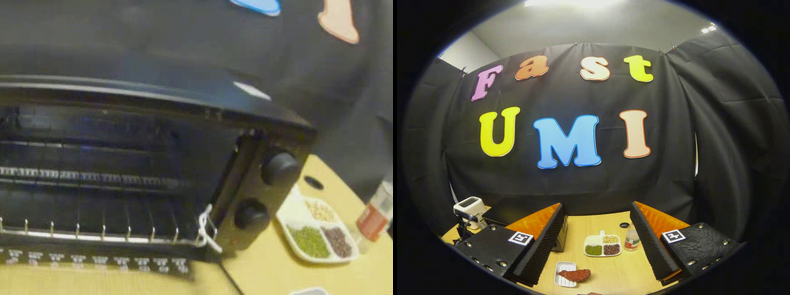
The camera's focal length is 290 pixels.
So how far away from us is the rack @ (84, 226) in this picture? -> 0.277 metres
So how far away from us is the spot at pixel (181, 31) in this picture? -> 0.547 metres
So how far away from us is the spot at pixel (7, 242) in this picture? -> 0.234 metres
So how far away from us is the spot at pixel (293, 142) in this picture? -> 0.263 metres
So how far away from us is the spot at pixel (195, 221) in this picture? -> 0.314 metres
